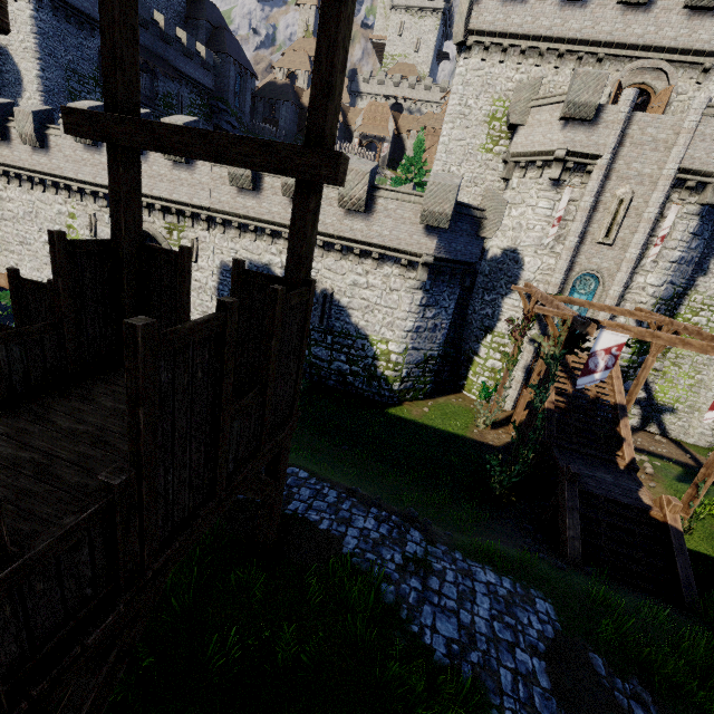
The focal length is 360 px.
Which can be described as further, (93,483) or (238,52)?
(238,52)

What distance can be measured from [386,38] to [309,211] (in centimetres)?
9264

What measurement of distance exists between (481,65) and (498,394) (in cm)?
1901

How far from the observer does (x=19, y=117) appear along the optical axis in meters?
20.4

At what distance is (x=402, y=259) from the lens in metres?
17.6

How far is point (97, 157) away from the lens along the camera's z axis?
801 inches

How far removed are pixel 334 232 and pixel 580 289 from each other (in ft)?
45.9

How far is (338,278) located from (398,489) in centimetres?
1125

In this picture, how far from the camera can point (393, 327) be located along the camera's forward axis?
62.7 feet

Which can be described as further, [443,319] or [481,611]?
[443,319]

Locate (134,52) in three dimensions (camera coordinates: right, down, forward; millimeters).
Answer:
(-2944, -4022, 4723)

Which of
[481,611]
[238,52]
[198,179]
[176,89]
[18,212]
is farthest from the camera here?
[238,52]

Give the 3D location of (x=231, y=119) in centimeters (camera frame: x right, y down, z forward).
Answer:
(-1596, -3015, 4541)

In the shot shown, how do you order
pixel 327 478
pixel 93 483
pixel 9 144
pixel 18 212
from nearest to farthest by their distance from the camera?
pixel 93 483
pixel 327 478
pixel 9 144
pixel 18 212

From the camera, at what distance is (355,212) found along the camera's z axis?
17422mm

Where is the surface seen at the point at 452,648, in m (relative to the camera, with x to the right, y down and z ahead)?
(1.54, 4.72, 5.78)

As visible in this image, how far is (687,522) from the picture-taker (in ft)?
40.8

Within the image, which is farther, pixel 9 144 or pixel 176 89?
pixel 176 89

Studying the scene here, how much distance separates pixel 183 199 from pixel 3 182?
14.0 metres

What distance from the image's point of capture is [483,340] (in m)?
22.6

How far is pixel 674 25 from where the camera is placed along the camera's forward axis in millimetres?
17875

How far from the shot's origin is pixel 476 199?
22.8 meters

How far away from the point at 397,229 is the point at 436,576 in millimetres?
14498
